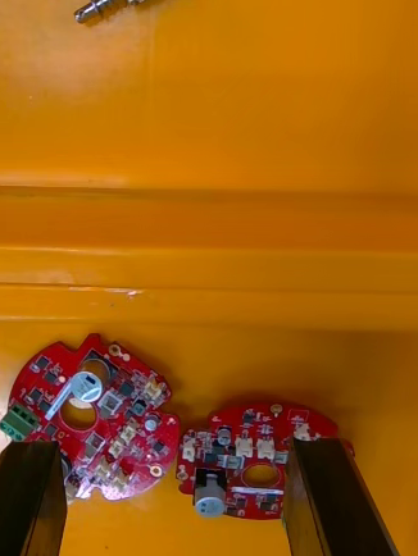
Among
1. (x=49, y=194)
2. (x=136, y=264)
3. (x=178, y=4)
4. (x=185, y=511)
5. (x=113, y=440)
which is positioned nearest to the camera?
(x=136, y=264)

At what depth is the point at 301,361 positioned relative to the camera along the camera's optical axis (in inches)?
10.51

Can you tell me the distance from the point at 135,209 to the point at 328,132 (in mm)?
93

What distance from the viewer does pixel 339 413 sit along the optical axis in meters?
0.280

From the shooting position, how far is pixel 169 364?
0.265 m

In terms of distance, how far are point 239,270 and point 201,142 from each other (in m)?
0.075

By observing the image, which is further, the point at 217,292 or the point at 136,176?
the point at 136,176

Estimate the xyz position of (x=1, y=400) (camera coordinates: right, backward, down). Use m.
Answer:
(-0.111, -0.273, 0.066)

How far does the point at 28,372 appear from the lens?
0.264 metres

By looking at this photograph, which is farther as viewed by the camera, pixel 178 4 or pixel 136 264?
pixel 178 4

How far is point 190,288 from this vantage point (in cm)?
18.1

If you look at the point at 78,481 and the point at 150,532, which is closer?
the point at 78,481

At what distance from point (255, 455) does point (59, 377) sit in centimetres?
11.0

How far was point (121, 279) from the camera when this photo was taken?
179mm

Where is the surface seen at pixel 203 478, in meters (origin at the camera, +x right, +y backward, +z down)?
(-0.003, -0.280, 0.105)

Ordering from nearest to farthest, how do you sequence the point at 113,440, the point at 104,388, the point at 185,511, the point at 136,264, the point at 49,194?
the point at 136,264 → the point at 49,194 → the point at 104,388 → the point at 113,440 → the point at 185,511

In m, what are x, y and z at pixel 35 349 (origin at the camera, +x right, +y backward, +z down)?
(-0.090, -0.262, 0.037)

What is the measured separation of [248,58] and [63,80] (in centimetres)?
8.1

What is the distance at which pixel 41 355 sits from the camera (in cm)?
26.1

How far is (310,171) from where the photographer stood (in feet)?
0.752

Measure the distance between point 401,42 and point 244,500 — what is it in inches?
9.76

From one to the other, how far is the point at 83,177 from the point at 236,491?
190 millimetres

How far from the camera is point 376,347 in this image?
0.265 m
